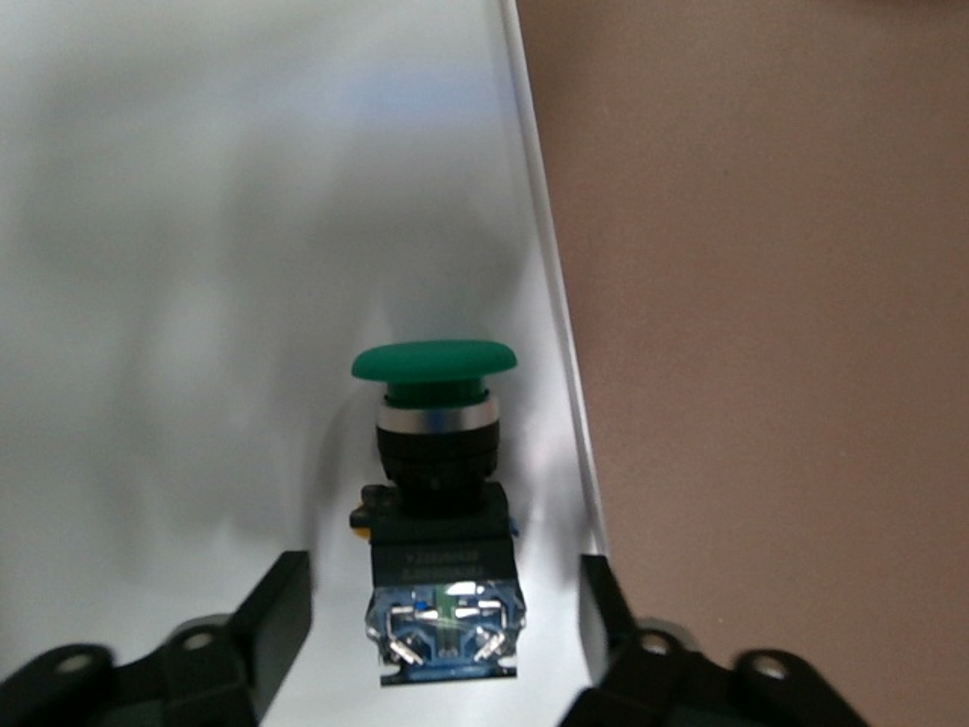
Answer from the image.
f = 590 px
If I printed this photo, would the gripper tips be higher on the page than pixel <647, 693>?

yes

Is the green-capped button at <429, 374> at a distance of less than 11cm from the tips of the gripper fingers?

yes

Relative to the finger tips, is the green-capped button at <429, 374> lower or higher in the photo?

higher

